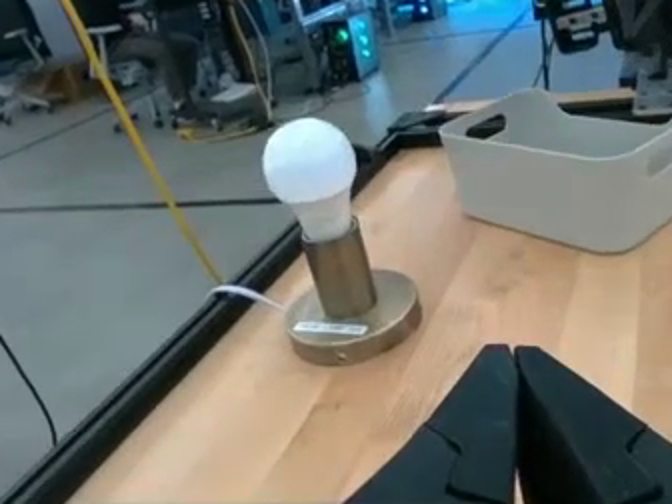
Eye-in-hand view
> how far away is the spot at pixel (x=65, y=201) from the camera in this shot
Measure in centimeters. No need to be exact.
Depth: 389cm.
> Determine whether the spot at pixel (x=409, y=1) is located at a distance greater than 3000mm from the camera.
yes
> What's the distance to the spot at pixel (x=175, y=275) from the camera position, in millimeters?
It's roughly 2633mm from the lens.
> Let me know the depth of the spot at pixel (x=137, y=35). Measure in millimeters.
Around 4122mm.
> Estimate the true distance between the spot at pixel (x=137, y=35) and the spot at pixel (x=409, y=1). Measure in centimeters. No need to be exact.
~218cm
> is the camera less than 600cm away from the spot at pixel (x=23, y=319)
yes
